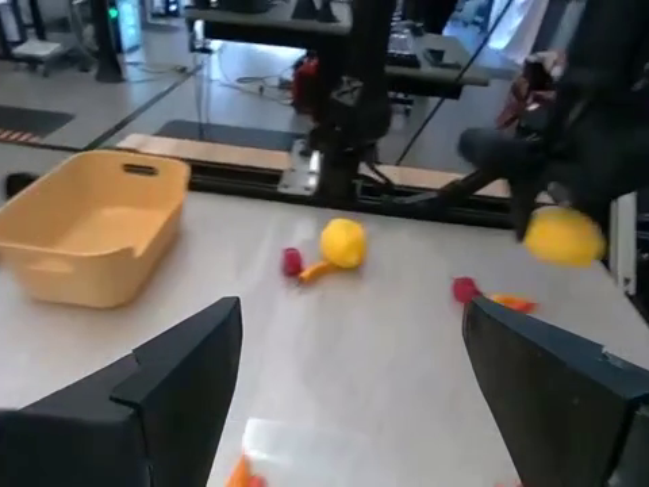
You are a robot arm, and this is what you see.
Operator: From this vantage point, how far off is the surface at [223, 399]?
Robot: 0.091 m.
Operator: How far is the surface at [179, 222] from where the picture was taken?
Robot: 0.531 m.
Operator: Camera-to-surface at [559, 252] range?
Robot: 0.365 m.
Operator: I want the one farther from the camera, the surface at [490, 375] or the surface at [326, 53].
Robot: The surface at [326, 53].
